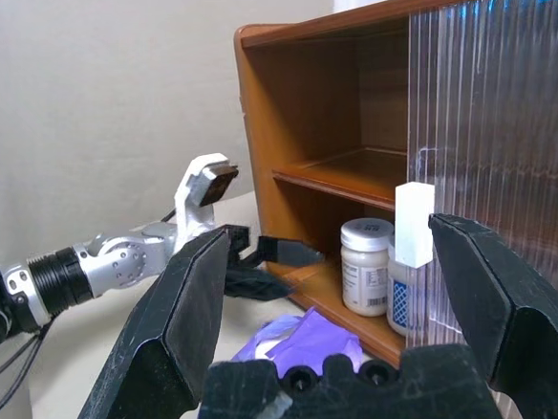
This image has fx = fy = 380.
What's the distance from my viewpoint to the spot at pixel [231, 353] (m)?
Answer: 0.358 meters
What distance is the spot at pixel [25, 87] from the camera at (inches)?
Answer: 26.5 inches
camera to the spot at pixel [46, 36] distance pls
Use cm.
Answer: 67.1 centimeters
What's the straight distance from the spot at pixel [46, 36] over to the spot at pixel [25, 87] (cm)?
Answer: 9.9 centimeters
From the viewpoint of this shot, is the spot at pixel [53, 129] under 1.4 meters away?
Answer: yes
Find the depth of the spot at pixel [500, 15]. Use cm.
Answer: 19.7 centimeters
